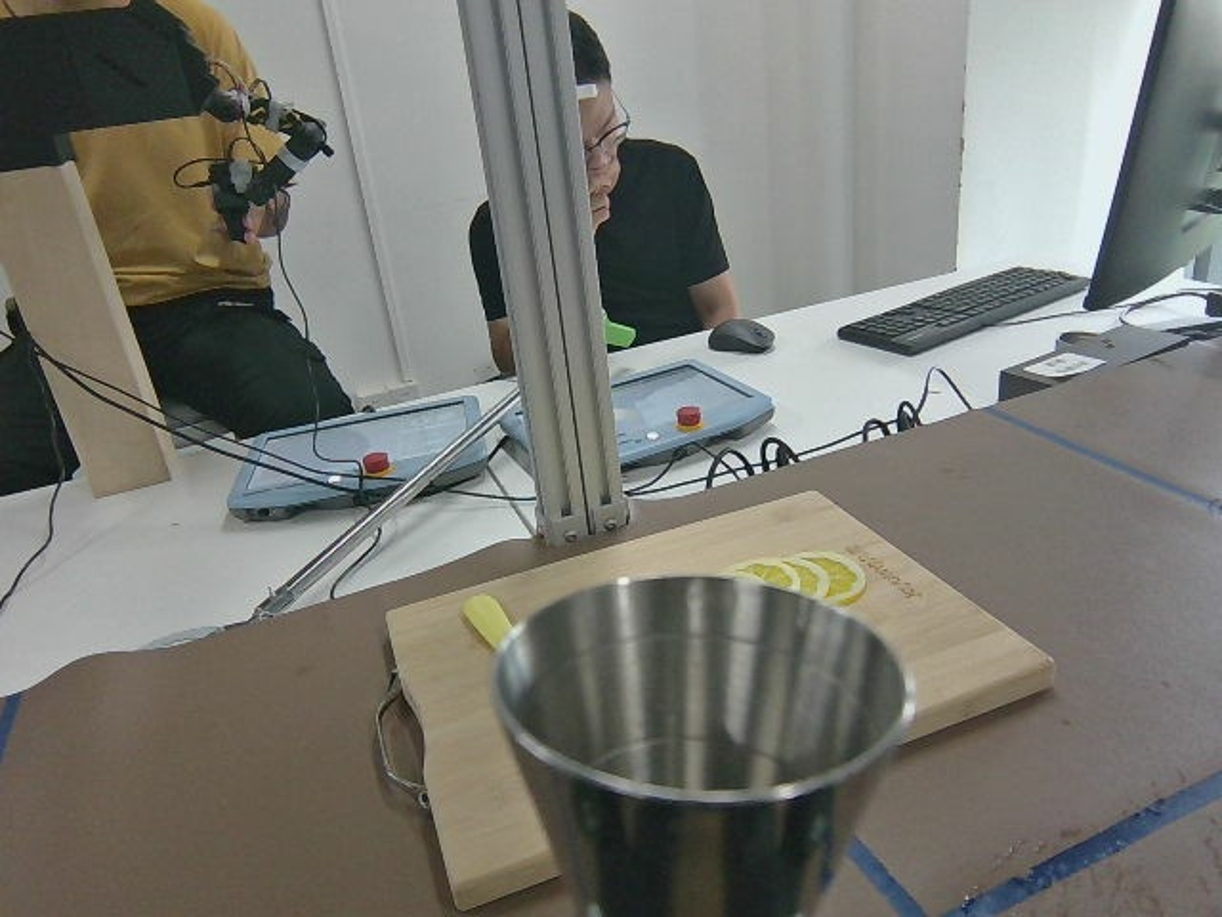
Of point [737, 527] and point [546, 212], point [737, 527] is lower.
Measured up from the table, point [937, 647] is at 1.7 cm.
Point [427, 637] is 1.8 cm above the table.
